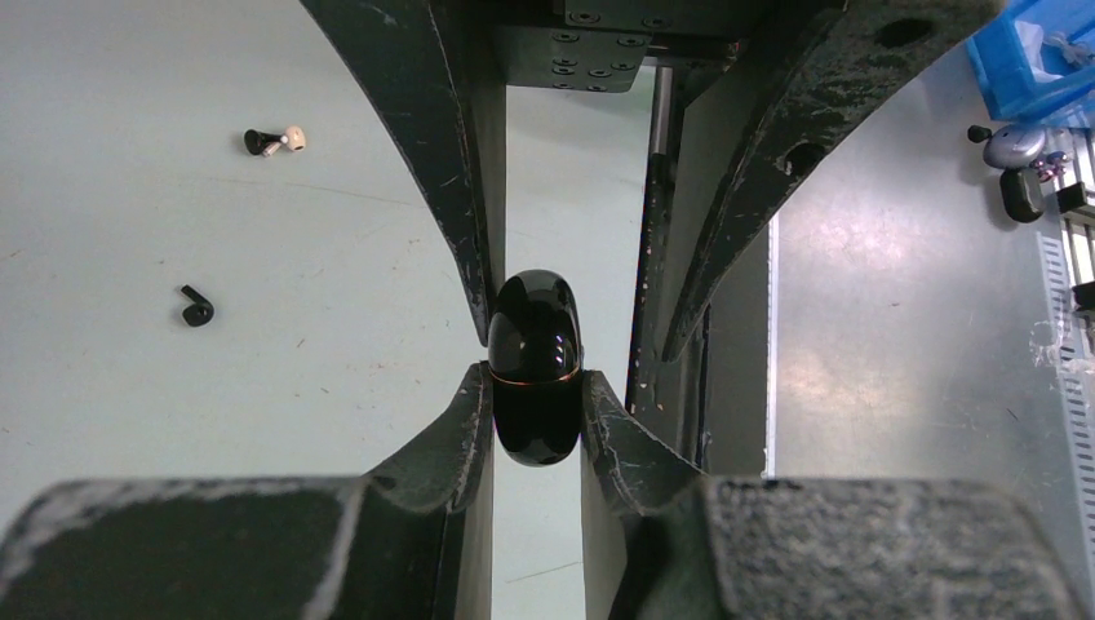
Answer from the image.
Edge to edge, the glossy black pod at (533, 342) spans 2.2 centimeters.
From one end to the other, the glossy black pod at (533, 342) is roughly 5.0 centimeters.
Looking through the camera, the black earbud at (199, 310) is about 36.7 centimeters away.
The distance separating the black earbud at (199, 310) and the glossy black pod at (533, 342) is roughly 33.2 centimeters.
